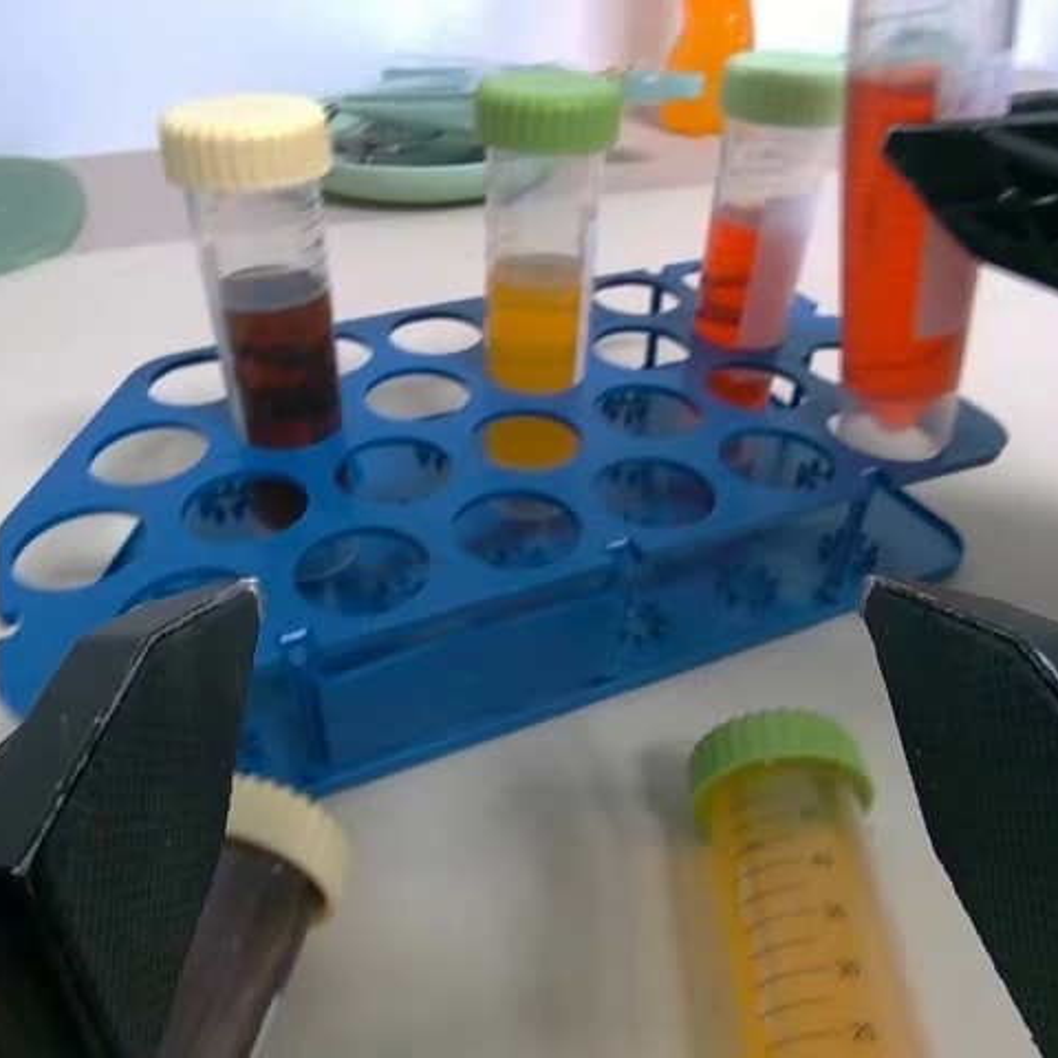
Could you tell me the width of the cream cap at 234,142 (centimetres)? 3.3 centimetres
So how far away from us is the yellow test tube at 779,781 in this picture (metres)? 0.162 metres
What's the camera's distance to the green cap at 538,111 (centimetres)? 19.1 centimetres
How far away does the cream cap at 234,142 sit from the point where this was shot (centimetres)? 17.1 centimetres
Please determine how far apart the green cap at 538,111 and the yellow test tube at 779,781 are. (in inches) 5.8 inches
